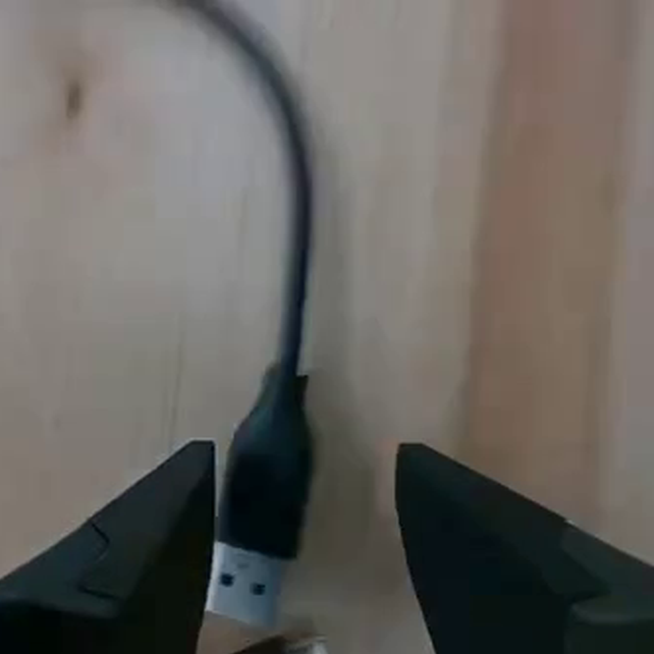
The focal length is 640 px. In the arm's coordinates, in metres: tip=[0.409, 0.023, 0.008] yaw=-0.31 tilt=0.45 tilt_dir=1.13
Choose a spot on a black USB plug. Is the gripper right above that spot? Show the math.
Black USB plug: pixel (264, 513)
Spot straight below the gripper: (304, 463)
Gap right in the picture ≈ -0.008 m
Gap up in the picture ≈ -0.009 m
Picture right, in the arm's axes = (cos(yaw), sin(yaw)) = (cos(-0.31), sin(-0.31)) = (0.952, -0.305)
Picture up, in the arm's axes = (-sin(yaw), cos(yaw)) = (0.305, 0.952)
Move = gap right × picture right + gap up × picture up = -0.008 × (0.952, -0.305) + (-0.009) × (0.305, 0.952) = (-0.010, -0.006) m
Target = tip + move = (0.409, 0.023) + (-0.010, -0.006) = (0.399, 0.017) m
Length of the move = √((-0.010)² + (-0.006)²) = 0.012 m
Lined up (within 0.02 m)? 0.012 < 0.02, so yes
